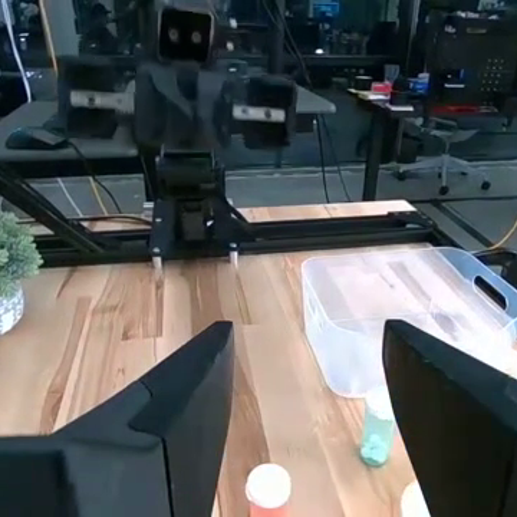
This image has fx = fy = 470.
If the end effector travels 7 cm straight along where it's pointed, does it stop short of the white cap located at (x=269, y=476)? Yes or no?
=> Yes
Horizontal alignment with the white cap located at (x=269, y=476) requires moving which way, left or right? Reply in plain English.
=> Left, as far as I can tell.
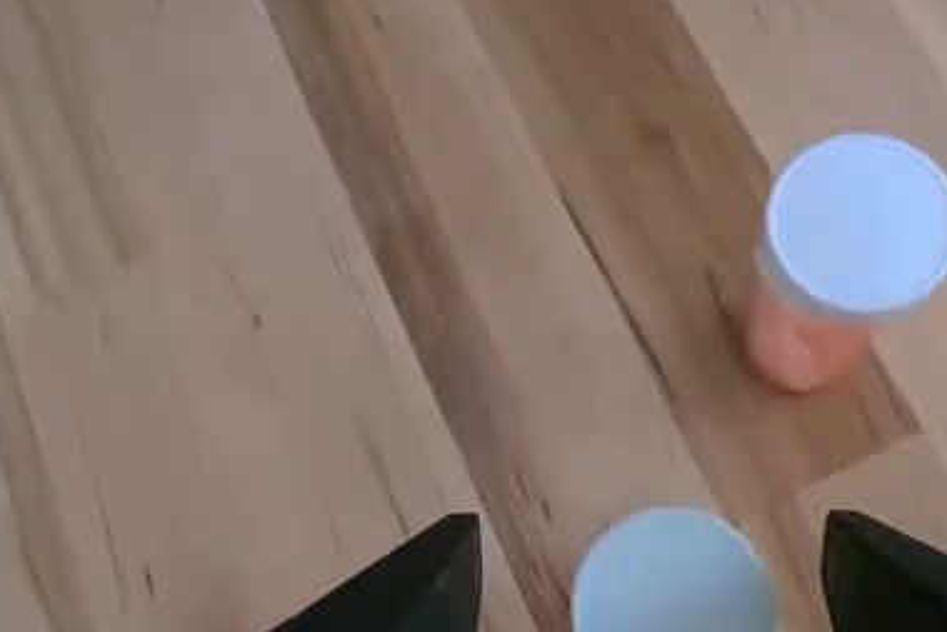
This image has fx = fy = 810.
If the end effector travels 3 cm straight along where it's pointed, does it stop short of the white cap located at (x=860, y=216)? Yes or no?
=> No
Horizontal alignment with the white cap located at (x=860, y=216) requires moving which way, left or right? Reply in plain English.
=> Right, as far as I can tell.
